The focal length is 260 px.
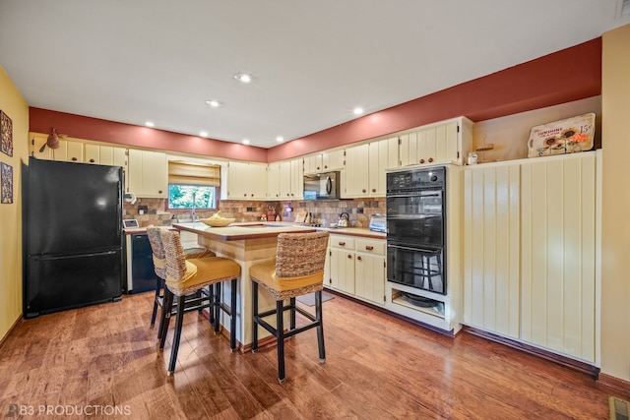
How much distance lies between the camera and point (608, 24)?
1830 millimetres

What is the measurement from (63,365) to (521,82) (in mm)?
4483

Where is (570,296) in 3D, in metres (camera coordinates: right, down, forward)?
(2.01, 0.68, 2.06)

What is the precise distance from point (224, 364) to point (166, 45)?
2552mm

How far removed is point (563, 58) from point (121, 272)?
210 inches

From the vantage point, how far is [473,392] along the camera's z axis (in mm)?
1784

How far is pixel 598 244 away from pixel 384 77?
2198 millimetres

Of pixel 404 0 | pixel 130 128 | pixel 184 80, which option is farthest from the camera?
pixel 130 128

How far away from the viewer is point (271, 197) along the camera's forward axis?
216 inches

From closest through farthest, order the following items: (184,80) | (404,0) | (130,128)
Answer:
(404,0) < (184,80) < (130,128)

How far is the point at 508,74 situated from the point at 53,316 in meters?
5.34

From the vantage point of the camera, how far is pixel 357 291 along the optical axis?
3.37 meters

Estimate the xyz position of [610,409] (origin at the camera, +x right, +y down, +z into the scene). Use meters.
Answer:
(1.85, 1.25, 1.64)

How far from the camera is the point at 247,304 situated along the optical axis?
2248mm

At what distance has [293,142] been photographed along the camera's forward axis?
4.97 meters

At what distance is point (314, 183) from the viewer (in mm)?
4453

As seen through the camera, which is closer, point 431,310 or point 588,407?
point 588,407

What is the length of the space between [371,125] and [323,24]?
6.14ft

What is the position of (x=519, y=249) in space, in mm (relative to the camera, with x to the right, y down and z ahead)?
(1800, 347, 2309)

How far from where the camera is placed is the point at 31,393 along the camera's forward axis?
5.69 feet

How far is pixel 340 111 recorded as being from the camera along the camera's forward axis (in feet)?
11.5

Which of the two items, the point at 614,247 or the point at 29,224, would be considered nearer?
the point at 614,247

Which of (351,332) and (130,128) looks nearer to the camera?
(351,332)
